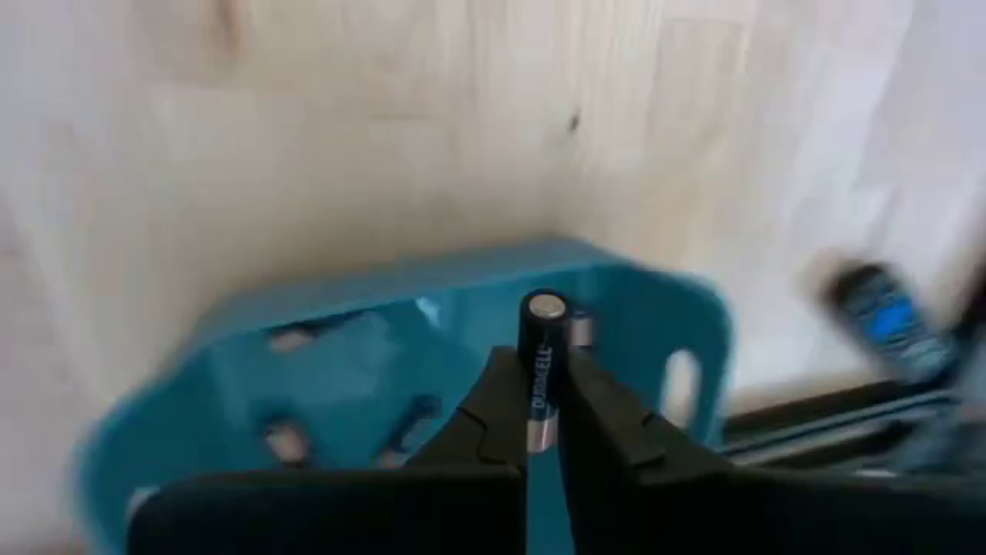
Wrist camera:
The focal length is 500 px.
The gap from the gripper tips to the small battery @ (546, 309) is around 2.0 centimetres.
